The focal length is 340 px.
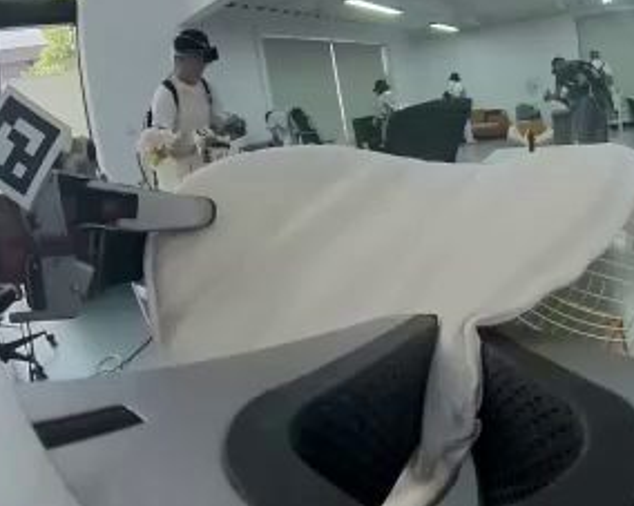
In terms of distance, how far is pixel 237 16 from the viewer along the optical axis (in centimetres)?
433.6

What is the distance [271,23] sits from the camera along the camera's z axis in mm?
4663

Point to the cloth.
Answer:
(438, 424)

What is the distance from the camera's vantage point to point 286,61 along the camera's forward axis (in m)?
5.082

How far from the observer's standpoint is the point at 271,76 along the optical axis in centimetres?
502.9

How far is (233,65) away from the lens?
458.9 centimetres

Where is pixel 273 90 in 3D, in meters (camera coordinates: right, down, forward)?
(-0.806, -2.484, 5.116)

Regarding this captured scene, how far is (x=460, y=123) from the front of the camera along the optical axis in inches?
41.23

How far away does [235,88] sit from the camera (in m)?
4.713

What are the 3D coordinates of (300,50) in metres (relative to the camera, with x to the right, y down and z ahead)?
(-0.471, -3.298, 5.155)

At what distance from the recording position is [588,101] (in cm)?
273.1
